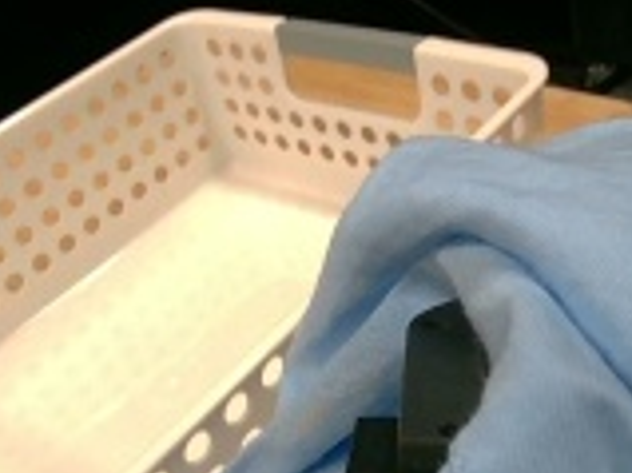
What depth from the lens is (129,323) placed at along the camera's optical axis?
15.31 inches

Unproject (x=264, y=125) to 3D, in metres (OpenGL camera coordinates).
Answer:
(-0.023, 0.054, -0.440)

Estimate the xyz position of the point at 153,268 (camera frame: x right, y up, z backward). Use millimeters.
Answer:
(-74, -16, -418)

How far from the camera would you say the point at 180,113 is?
44.7cm

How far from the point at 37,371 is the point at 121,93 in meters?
0.13

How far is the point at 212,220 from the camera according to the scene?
437 mm

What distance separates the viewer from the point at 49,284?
1.352 ft

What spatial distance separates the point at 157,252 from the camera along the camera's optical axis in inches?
16.82

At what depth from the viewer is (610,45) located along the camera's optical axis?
147.6 centimetres

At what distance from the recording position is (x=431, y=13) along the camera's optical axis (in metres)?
1.55

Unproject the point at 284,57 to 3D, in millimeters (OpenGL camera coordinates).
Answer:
(-12, 81, -409)

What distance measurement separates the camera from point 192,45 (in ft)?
1.44

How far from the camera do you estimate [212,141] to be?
18.18 inches
